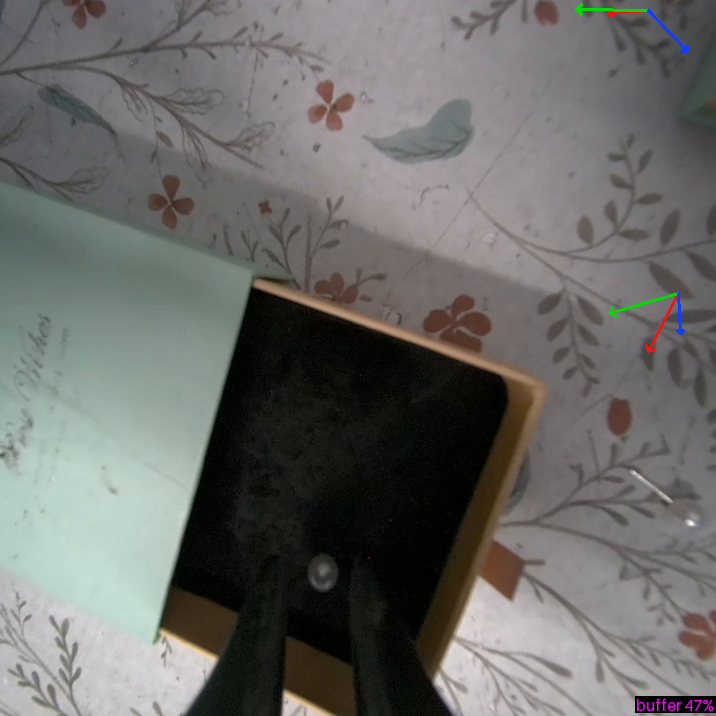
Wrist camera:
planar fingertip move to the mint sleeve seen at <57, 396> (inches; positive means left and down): 2.6, -1.4
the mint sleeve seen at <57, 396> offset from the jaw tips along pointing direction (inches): 0.8
